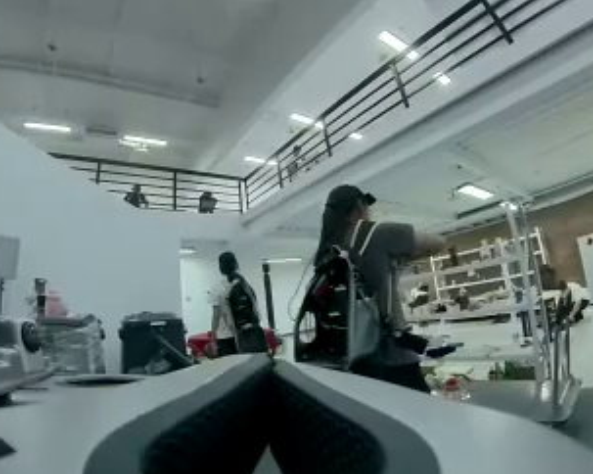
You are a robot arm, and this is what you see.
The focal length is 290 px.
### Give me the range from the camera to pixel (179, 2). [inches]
150.9 inches or so.

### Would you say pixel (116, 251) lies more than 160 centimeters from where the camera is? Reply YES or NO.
YES

